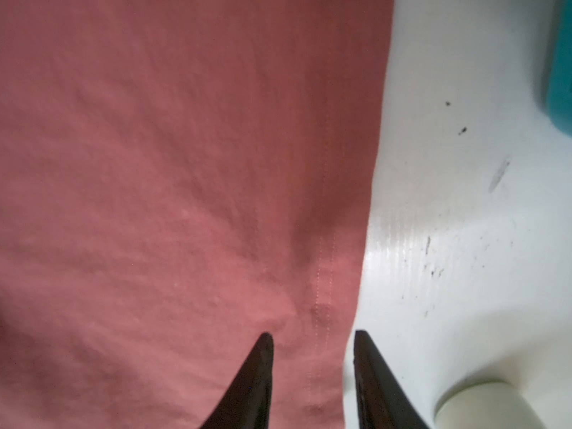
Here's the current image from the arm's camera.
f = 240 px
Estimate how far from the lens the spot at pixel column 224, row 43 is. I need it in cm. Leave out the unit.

8.2

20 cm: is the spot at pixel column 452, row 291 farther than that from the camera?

no

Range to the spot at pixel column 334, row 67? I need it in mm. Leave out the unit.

84

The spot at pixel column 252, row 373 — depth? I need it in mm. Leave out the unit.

72

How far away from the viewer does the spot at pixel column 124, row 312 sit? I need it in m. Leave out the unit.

0.120

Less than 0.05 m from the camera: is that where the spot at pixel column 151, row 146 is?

no

